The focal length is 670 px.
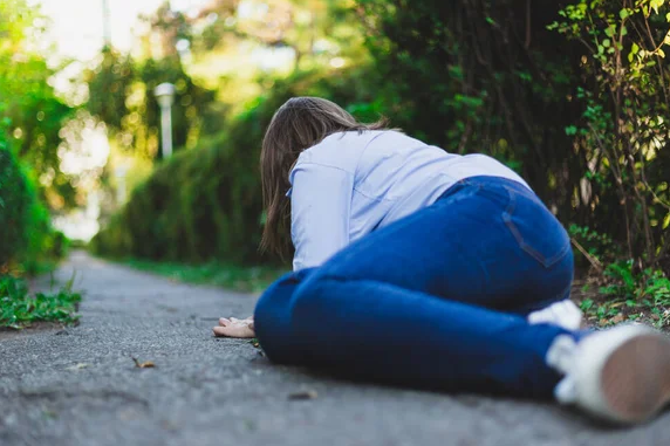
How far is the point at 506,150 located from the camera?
4483 mm

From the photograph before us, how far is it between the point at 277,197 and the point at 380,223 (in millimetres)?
511

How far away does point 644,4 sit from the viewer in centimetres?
328

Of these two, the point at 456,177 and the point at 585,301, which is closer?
the point at 456,177

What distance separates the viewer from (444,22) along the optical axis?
14.8 feet

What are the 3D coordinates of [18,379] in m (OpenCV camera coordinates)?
(-1.04, 0.52, 2.21)

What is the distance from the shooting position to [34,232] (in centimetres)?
758

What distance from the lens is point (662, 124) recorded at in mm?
3396

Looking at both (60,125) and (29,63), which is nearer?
(29,63)

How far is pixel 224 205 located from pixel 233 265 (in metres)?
0.94

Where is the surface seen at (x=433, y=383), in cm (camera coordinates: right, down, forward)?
(25, 41, 172)

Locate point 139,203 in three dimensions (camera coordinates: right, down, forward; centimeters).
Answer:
(-451, -46, 1554)

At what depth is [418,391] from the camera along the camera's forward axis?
5.78ft

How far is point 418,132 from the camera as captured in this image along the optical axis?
16.1ft

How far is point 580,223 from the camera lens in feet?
13.6

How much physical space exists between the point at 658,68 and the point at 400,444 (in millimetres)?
2760

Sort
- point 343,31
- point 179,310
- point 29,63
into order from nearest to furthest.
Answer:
point 179,310
point 29,63
point 343,31

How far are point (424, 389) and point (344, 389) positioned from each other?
0.69ft

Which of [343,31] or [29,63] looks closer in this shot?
[29,63]

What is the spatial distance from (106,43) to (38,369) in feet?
81.4

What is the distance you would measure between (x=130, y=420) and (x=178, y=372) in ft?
1.63

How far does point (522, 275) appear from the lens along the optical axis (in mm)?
1930

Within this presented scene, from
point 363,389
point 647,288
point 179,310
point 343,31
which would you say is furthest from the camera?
point 343,31
